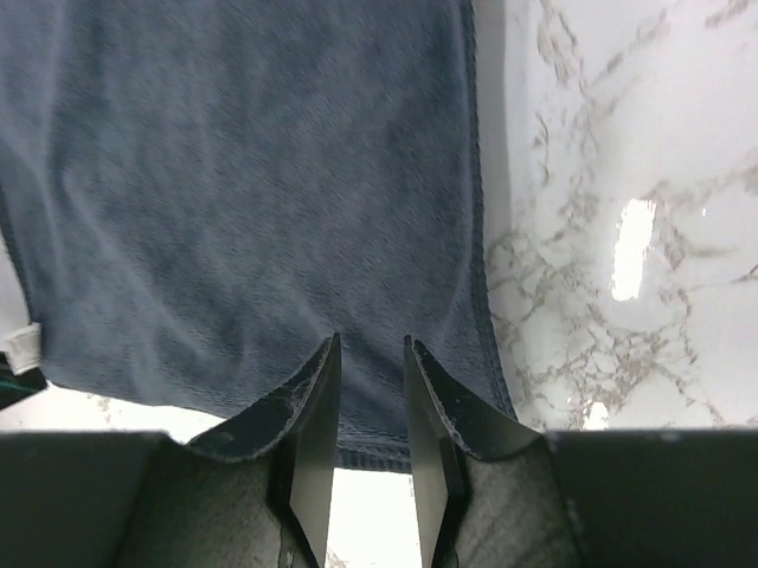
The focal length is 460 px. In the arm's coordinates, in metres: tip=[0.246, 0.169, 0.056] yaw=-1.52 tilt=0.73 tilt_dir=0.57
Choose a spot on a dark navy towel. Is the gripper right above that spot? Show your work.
Dark navy towel: at (241, 178)
Spot straight below the gripper: (412, 314)
Offset right in the image ~ -0.078 m
Offset up in the image ~ 0.053 m
Image right, in the arm's axes = (cos(yaw), sin(yaw)) = (cos(-1.52), sin(-1.52)) = (0.051, -0.999)
Image up, in the arm's axes = (-sin(yaw), cos(yaw)) = (0.999, 0.051)
Move = offset right * image right + offset up * image up = -0.078 * (0.051, -0.999) + 0.053 * (0.999, 0.051) = (0.049, 0.081) m
Goal = tip + move = (0.246, 0.169) + (0.049, 0.081) = (0.295, 0.250) m
Length of the move = sqrt(0.049**2 + 0.081**2) = 0.095 m
Lined up (within 0.02 m)? 0.095 >= 0.02, so no
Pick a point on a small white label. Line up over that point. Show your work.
Small white label: at (21, 346)
Spot straight below the gripper: (412, 314)
Offset right in the image ~ -0.241 m
Offset up in the image ~ -0.045 m
Image right, in the arm's axes = (cos(yaw), sin(yaw)) = (cos(-1.52), sin(-1.52)) = (0.051, -0.999)
Image up, in the arm's axes = (-sin(yaw), cos(yaw)) = (0.999, 0.051)
Move = offset right * image right + offset up * image up = -0.241 * (0.051, -0.999) + (-0.045) * (0.999, 0.051) = (-0.057, 0.238) m
Goal = tip + move = (0.246, 0.169) + (-0.057, 0.238) = (0.189, 0.407) m
Length of the move = sqrt((-0.057)**2 + 0.238**2) = 0.245 m
Lined up already (within 0.02 m)? 0.245 >= 0.02, so no
